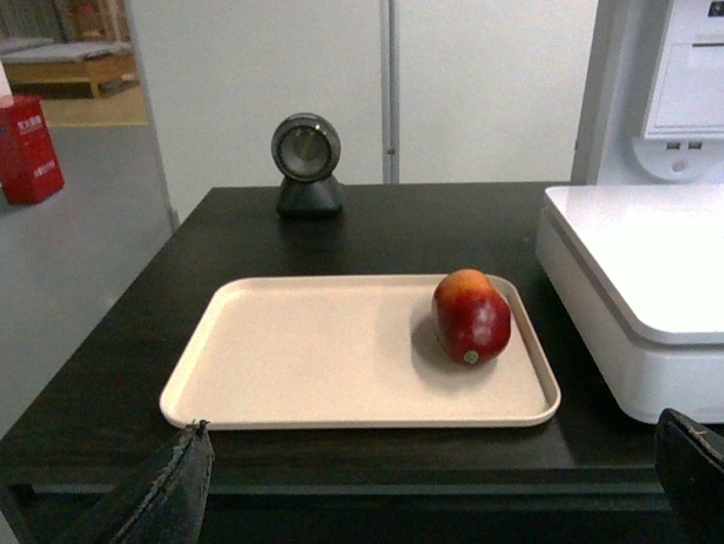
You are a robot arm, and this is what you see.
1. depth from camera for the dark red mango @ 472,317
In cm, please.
43 centimeters.
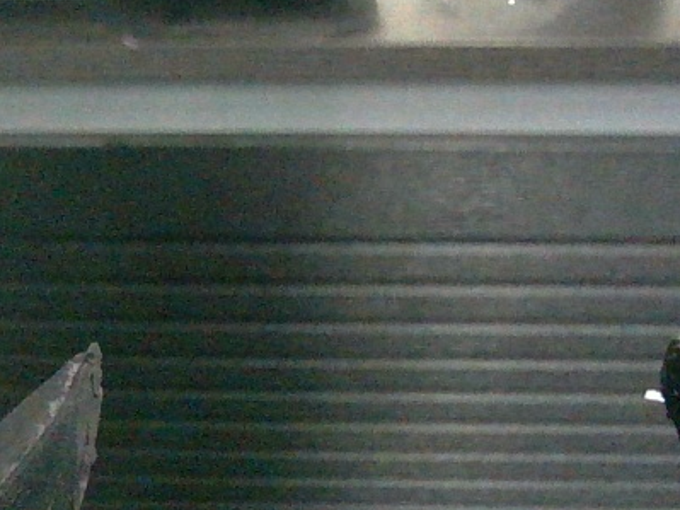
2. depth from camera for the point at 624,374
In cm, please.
35 centimeters.
